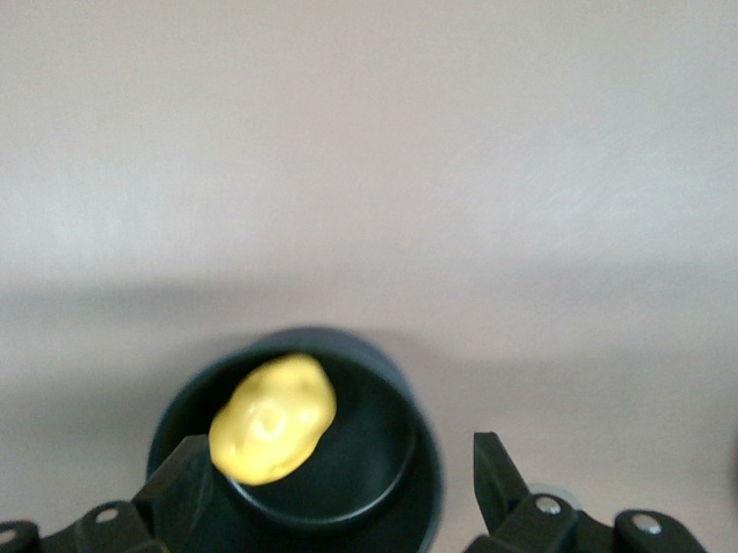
[INFO] the potato located at column 272, row 417 width (real): 9 centimetres
[INFO] camera-to-potato located at column 272, row 417 distance: 27 centimetres
